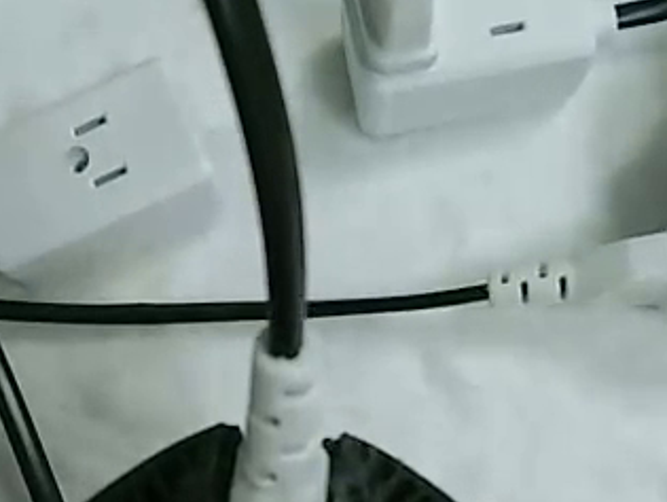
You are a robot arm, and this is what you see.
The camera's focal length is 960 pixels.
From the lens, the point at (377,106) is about 19.5 cm away.
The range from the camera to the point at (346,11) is 19.7 cm.
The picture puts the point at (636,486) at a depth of 17.9 cm.
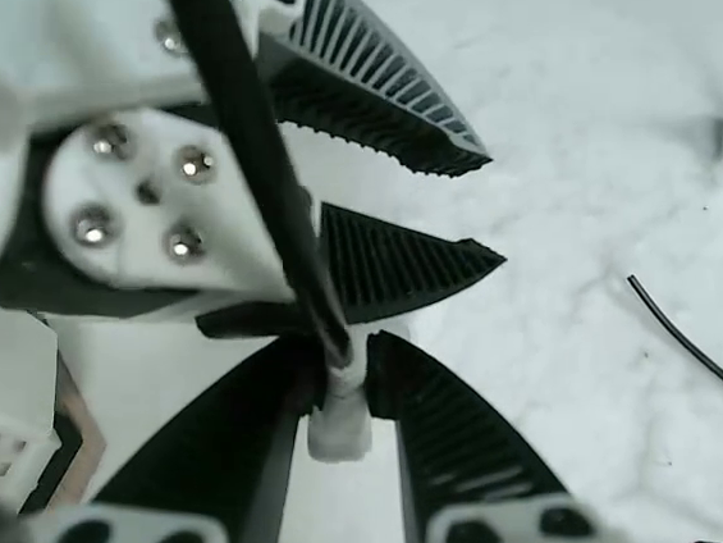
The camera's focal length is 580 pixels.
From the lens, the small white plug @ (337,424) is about 12.9 cm away.
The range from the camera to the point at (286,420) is 10.6 cm.
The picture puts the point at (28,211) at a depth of 7.8 cm.
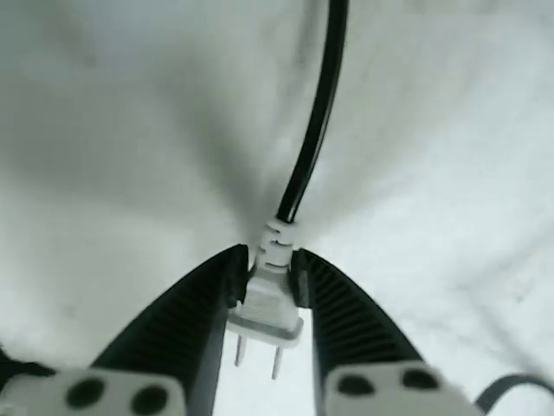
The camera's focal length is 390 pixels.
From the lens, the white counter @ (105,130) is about 11.7 cm away.
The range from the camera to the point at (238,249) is 12.6 cm.
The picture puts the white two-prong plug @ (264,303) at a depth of 12.5 cm.
